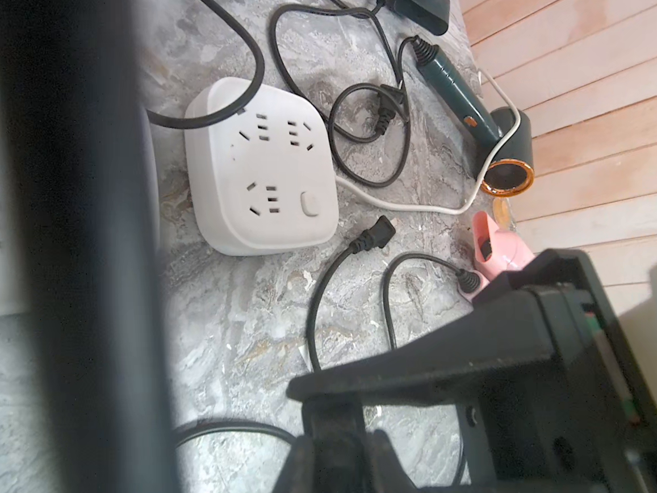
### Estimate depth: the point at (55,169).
15.4 centimetres from the camera.

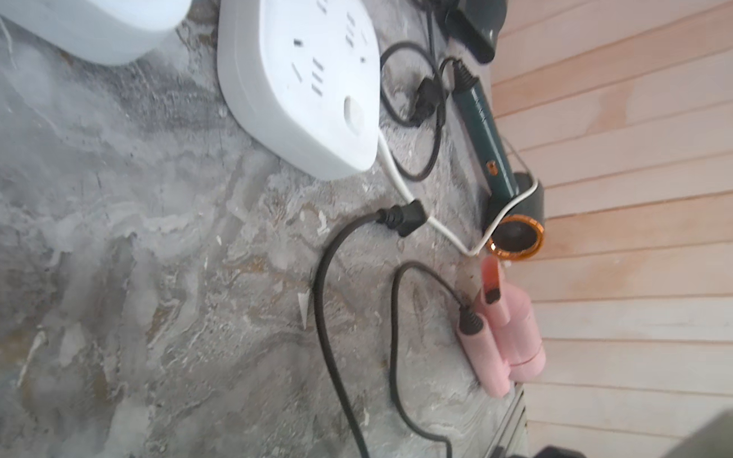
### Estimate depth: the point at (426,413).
31.7 centimetres from the camera.

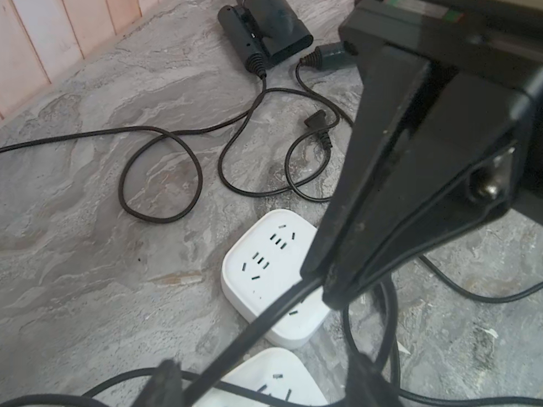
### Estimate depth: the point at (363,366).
9.0 centimetres from the camera.

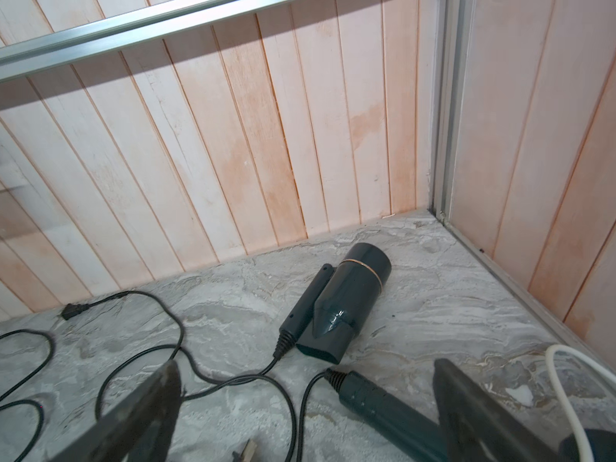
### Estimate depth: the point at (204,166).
47.1 centimetres from the camera.

